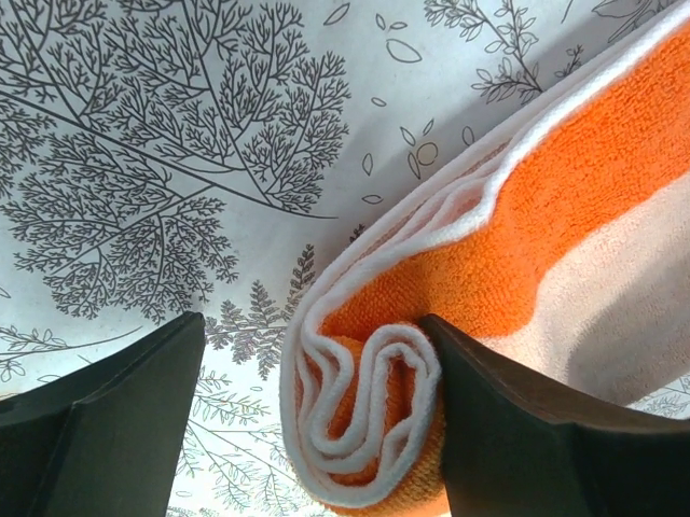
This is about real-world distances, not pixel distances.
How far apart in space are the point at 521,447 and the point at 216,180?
0.317ft

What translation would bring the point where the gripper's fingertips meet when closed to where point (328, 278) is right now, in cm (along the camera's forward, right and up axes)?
(-1.5, 0.6, 1.5)

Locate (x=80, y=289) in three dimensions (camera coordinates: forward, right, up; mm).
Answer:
(131, -78, -9)

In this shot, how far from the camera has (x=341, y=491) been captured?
0.392 feet

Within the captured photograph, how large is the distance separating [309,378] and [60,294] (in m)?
0.076

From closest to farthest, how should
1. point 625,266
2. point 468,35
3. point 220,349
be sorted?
point 468,35 → point 220,349 → point 625,266

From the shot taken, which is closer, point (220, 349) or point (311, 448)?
point (311, 448)

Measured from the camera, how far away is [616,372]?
0.224 metres

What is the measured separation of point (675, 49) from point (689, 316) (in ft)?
0.434

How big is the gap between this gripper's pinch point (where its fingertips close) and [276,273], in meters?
0.020

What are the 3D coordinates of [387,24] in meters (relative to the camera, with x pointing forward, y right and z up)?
(0.118, 0.011, 0.059)

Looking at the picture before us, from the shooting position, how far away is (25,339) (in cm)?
13.4

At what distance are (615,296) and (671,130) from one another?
0.074 meters

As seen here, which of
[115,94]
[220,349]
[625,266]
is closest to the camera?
[115,94]

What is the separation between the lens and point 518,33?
13.2 cm

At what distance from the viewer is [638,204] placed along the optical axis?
0.161 m

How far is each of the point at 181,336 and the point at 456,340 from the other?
2.84 inches

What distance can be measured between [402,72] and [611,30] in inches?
2.64

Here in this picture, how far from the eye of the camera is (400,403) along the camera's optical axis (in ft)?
0.405

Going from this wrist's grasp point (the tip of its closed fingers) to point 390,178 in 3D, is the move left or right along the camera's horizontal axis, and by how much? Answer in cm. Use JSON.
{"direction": "right", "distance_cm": 2.5}

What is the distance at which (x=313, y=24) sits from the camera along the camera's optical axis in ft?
0.368

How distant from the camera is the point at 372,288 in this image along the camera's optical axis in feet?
0.428

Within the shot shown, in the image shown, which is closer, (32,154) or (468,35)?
(32,154)

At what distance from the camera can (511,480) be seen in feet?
0.265

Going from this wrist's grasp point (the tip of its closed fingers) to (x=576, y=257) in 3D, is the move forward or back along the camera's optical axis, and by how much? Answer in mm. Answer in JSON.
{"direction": "forward", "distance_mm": 20}

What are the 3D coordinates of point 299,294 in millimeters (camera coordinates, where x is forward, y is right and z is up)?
(159, -16, -12)
